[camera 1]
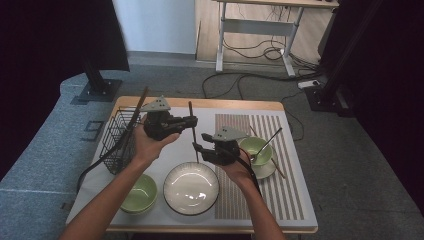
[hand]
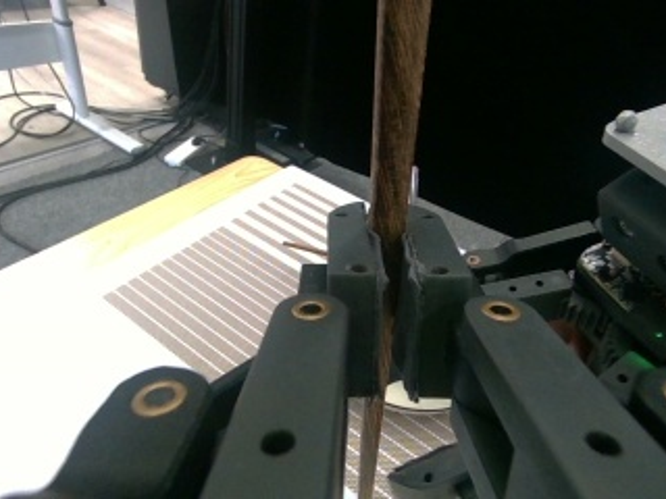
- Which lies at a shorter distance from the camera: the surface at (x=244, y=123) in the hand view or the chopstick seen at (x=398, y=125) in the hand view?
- the chopstick seen at (x=398, y=125) in the hand view
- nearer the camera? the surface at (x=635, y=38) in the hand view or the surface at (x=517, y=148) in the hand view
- the surface at (x=635, y=38) in the hand view
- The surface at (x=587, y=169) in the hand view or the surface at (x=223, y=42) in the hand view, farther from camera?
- the surface at (x=223, y=42) in the hand view
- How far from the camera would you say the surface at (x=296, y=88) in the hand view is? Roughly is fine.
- approx. 1.6 metres
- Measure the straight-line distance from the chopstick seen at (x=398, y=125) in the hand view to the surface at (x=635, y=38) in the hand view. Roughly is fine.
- approx. 1.1 metres
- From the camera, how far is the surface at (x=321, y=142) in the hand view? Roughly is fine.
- approx. 1.7 metres
